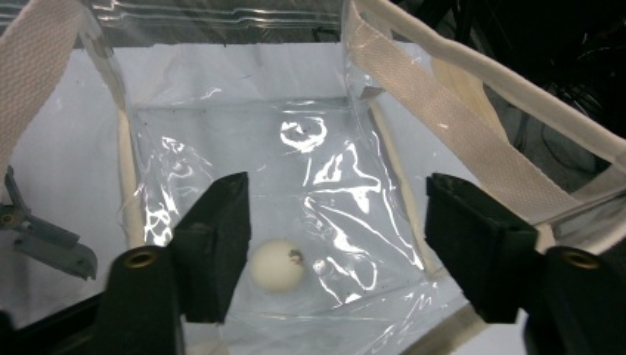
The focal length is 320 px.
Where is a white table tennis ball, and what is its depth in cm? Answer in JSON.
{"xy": [276, 266], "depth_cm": 26.5}
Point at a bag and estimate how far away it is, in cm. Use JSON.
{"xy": [344, 119], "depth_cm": 33.5}
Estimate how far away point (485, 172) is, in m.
0.177
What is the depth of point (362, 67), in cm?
20.6
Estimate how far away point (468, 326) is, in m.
0.072
